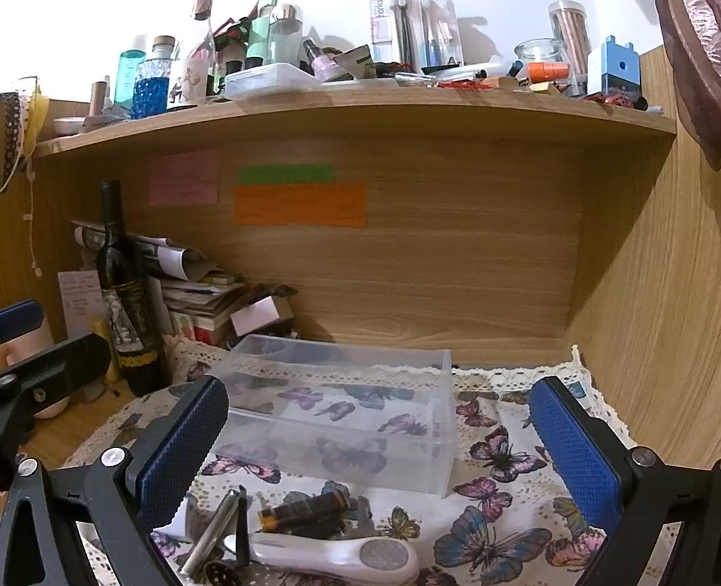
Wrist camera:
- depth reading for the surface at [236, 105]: 26.5 cm
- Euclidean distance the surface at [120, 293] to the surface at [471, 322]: 49.3 cm
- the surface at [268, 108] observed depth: 26.3 cm
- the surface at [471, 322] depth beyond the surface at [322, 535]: 27.7 cm
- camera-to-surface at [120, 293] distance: 37.8 cm
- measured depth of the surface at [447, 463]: 27.3 cm
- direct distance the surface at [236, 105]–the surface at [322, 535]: 36.8 cm
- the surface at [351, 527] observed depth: 25.7 cm
